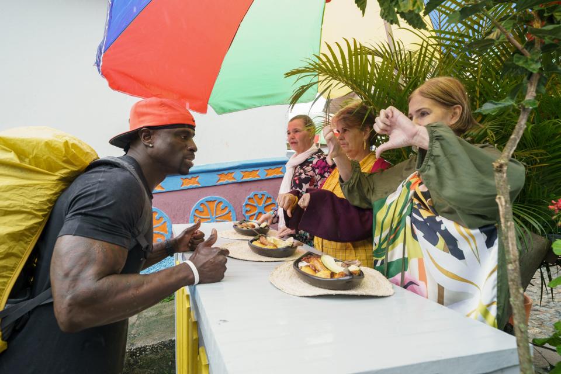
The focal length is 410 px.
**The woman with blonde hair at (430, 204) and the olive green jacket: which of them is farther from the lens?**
the woman with blonde hair

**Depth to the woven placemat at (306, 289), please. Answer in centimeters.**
about 127 centimeters

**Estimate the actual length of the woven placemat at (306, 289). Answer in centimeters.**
about 40 centimeters

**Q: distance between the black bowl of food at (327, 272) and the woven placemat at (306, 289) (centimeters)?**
about 9 centimeters

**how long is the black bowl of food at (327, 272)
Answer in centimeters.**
about 22 centimeters

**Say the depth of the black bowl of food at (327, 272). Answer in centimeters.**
about 131 centimeters

